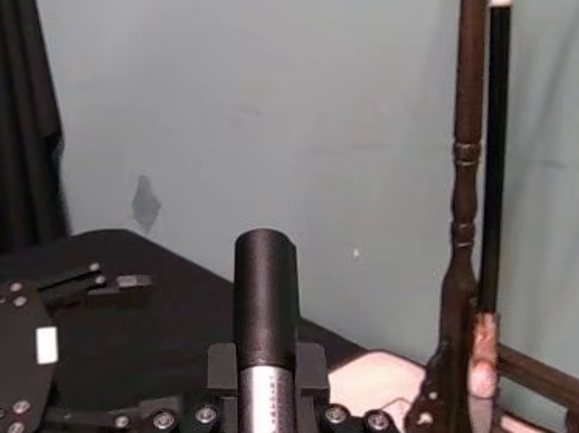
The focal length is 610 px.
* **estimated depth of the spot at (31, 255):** 67.3 centimeters
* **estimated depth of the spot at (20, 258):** 66.3 centimeters
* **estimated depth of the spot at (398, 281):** 49.0 centimeters
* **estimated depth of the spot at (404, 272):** 48.3 centimeters
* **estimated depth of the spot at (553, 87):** 37.5 centimeters
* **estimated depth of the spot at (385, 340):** 51.3 centimeters
